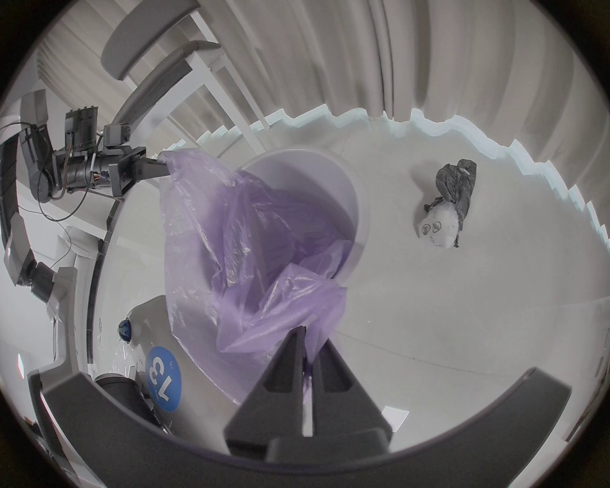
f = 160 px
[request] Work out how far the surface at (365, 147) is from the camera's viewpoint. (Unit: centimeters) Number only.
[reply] 46.3
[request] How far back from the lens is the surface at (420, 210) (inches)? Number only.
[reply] 13.7
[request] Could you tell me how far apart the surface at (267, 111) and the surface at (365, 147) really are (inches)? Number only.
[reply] 21.3
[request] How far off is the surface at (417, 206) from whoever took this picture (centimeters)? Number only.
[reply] 35.5
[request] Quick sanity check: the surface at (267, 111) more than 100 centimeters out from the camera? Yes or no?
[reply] No.
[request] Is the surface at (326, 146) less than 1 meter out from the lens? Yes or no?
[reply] Yes.
